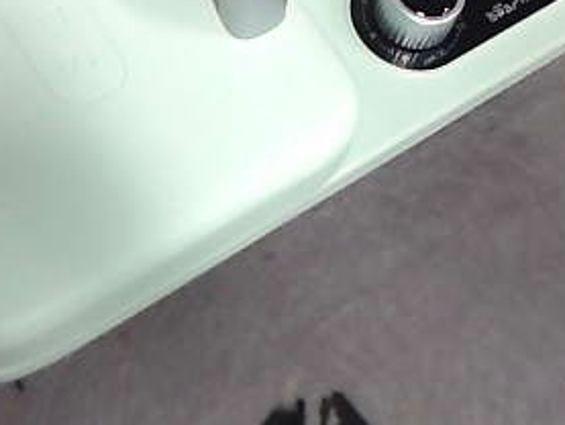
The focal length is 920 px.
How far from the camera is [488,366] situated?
0.391m

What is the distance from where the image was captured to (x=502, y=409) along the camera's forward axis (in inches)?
15.20

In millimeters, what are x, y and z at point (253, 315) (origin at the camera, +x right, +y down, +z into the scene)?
(-12, 43, 382)

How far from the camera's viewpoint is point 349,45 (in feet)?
1.193

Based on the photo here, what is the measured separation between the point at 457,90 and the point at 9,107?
171 millimetres

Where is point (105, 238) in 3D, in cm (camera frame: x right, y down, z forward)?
(-5.6, 0.8, 29.4)

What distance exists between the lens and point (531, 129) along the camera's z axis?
43.0 centimetres

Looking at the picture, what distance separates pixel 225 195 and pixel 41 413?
0.122m

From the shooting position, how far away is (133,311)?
31.5 centimetres

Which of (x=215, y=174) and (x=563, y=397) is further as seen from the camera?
(x=563, y=397)

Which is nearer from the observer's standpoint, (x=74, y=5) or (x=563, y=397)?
(x=74, y=5)

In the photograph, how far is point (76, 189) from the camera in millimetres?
297

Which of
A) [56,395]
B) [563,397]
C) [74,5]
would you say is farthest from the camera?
[563,397]

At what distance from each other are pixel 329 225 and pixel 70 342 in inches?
5.42

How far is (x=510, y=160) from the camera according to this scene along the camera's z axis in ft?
1.390

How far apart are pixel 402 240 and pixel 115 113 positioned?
0.151 metres

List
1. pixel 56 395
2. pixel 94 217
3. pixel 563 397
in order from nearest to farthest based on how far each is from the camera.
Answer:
1. pixel 94 217
2. pixel 56 395
3. pixel 563 397

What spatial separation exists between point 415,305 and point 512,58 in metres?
0.111

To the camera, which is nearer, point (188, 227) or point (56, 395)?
point (188, 227)

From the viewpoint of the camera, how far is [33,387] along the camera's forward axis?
360mm

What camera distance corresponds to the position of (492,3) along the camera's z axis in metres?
0.378

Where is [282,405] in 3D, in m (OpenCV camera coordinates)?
(0.000, 0.077, 0.372)

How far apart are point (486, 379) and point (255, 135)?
0.510 feet
